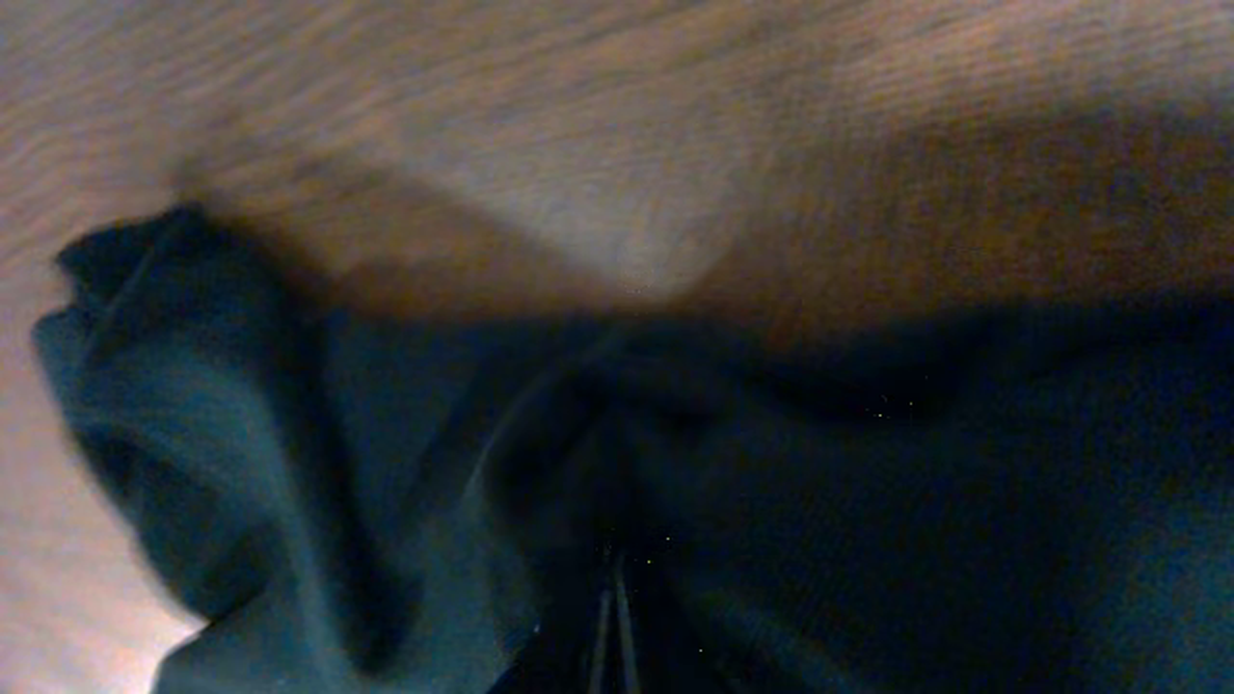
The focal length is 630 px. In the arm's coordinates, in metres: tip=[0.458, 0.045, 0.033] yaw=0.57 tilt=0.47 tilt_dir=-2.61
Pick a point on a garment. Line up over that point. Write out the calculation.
Garment: at (914, 509)
Where the gripper would land: (697, 453)
Error right in the picture ≈ 0.039 m
Error up in the picture ≈ 0.012 m (measured in the arm's xy plane; from this camera angle, the point appears below the landing spot)
Picture right, in the arm's axes = (cos(yaw), sin(yaw)) = (cos(0.57), sin(0.57)) = (0.842, 0.540)
Picture up, in the arm's axes = (-sin(yaw), cos(yaw)) = (-0.540, 0.842)
Move = error right * picture right + error up * picture up = 0.039 * (0.842, 0.540) + 0.012 * (-0.540, 0.842) = (0.026, 0.031) m
Target = tip + move = (0.458, 0.045) + (0.026, 0.031) = (0.484, 0.076) m
Length of the move = sqrt(0.026^2 + 0.031^2) = 0.040 m
Lined up before moving (within 0.02 m)? 0.040 >= 0.02, so no
